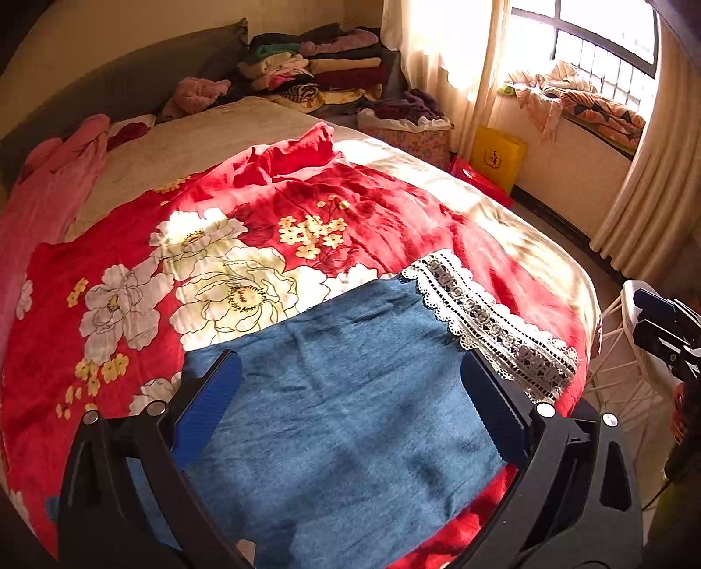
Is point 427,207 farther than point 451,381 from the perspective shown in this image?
Yes

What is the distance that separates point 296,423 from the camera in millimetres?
185

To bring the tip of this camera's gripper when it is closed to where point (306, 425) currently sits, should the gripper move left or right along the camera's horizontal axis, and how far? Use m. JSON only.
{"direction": "left", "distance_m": 0.033}

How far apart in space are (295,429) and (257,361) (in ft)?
0.213

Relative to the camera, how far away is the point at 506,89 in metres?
1.061

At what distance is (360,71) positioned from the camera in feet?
4.468

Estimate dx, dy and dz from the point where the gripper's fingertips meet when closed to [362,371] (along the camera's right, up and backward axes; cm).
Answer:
(1.1, -4.2, -8.7)

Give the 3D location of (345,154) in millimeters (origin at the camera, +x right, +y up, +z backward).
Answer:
(-11, 284, -566)

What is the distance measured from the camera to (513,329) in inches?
8.81

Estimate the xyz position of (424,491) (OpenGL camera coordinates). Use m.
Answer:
(0.056, -0.159, -0.150)

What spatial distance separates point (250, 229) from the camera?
1.177 feet

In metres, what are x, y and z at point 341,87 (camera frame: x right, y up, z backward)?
(-0.050, 1.224, -1.403)

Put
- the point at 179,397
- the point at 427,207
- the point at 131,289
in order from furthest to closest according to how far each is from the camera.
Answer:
1. the point at 427,207
2. the point at 131,289
3. the point at 179,397

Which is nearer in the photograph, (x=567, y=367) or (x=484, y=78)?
(x=567, y=367)

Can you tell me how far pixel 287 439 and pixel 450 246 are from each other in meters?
0.293

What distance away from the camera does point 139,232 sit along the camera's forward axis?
0.331 metres

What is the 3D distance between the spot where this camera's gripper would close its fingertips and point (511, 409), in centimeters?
8.2

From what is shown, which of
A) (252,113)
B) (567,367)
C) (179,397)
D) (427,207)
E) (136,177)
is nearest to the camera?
(179,397)

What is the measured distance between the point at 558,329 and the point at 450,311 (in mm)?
137

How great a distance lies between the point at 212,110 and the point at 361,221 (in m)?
1.321

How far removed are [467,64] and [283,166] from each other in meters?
1.420

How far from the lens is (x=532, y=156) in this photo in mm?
1157

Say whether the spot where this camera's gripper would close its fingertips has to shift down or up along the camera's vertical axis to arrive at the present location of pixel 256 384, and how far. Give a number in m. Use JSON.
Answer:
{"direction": "down", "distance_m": 0.050}

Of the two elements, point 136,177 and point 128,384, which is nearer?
point 128,384

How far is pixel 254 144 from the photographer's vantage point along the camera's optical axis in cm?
66.8

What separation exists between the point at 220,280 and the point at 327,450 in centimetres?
21.8

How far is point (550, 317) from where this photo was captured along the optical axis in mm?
257
